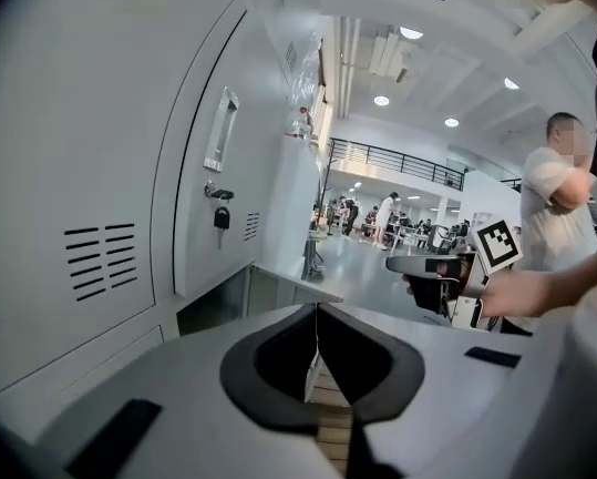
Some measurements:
Is the spot at column 237, row 81 less than 0.4 m from the camera?
=> Yes.
What is the distance between the camera and the spot at column 463, row 255?
=> Approximately 0.165 m.
whether the spot at column 420, row 209 is farther from the viewer than the spot at column 197, row 268
=> Yes.
Of the spot at column 210, row 216 and the spot at column 162, row 227, which one is farther from the camera?
=> The spot at column 210, row 216.
From where this photo was taken, how far away is the spot at column 415, row 260?
=> Approximately 0.207 m.
The spot at column 210, row 216 is how far from the spot at column 197, row 268?
=> Approximately 0.076 m.
